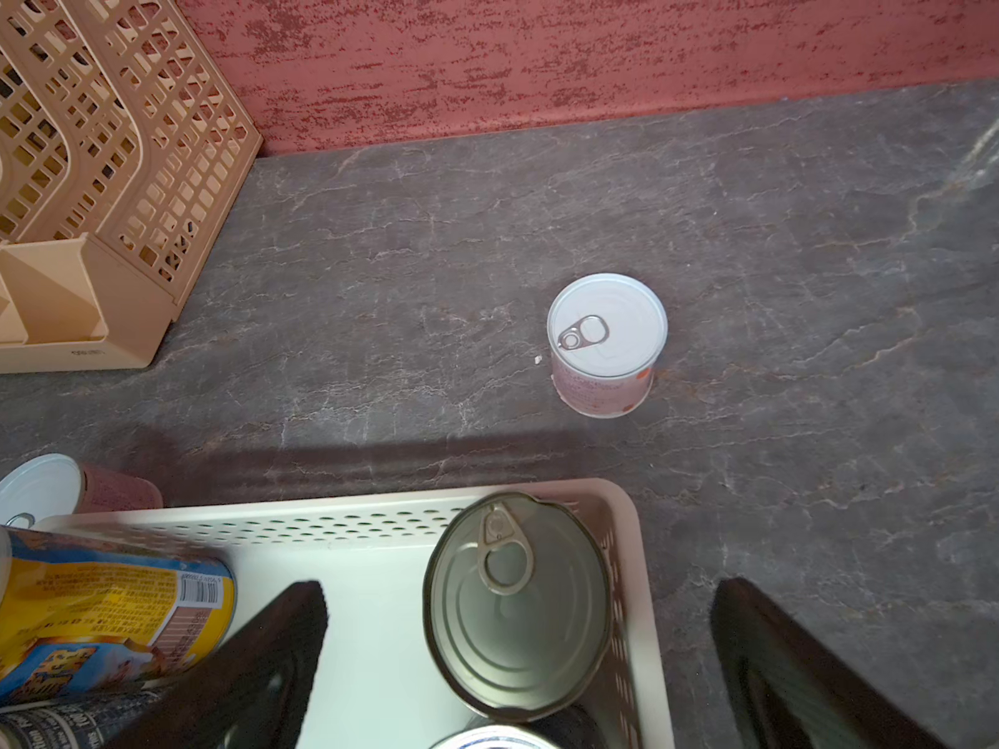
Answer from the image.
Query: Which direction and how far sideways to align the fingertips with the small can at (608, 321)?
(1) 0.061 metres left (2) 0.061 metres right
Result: (2)
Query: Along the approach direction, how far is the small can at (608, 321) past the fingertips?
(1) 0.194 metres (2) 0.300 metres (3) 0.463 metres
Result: (1)
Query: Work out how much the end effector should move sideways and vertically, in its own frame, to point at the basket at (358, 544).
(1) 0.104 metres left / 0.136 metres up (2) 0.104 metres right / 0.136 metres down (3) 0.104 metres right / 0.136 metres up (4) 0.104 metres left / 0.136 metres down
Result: (4)
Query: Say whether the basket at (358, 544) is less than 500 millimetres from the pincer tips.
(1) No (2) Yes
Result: (2)
